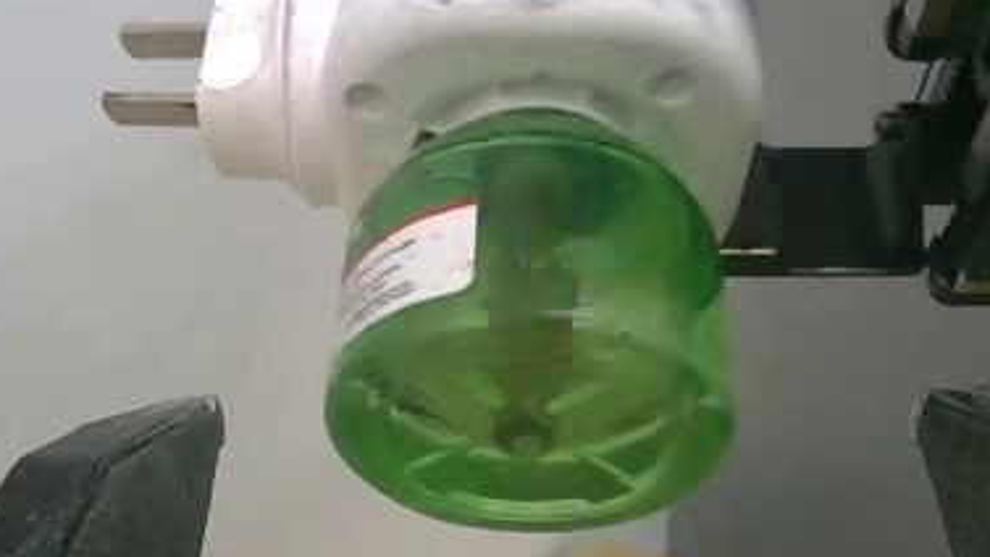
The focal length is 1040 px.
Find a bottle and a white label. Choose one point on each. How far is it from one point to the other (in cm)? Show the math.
Bottle: at (531, 324), depth ~ 9.4 cm
White label: at (421, 261), depth ~ 9.8 cm
Gap in the image plane ~ 1.2 cm
Depth gap = 9.8 - 9.4 = 0.4 cm
Distance = sqrt(gap in the image plane**2 + depth gap**2) = sqrt(1.2**2 + 0.4**2) = 1.3 cm
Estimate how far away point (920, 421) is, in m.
0.10
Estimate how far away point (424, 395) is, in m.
0.10
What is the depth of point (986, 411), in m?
0.09
